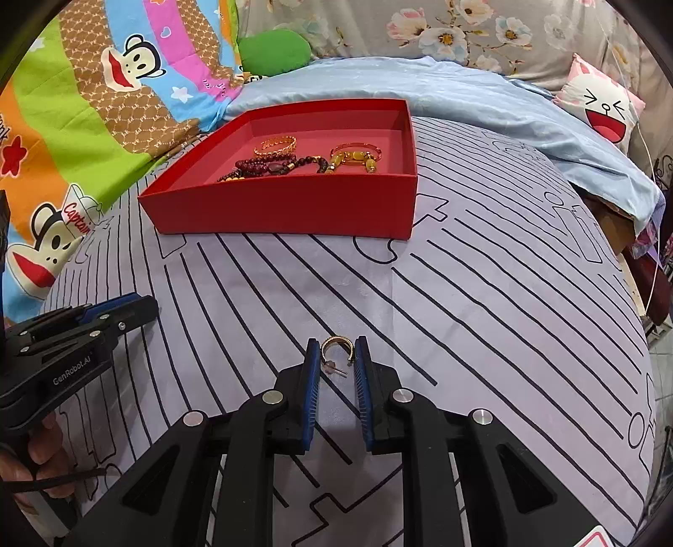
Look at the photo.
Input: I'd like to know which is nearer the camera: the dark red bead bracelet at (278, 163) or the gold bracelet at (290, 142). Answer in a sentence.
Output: In this photo, of the dark red bead bracelet at (278, 163) and the gold bracelet at (290, 142), the one closer to the camera is the dark red bead bracelet.
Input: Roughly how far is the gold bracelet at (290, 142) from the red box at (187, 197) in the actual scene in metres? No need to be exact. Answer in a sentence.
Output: The distance separating the gold bracelet at (290, 142) and the red box at (187, 197) is roughly 0.19 metres.
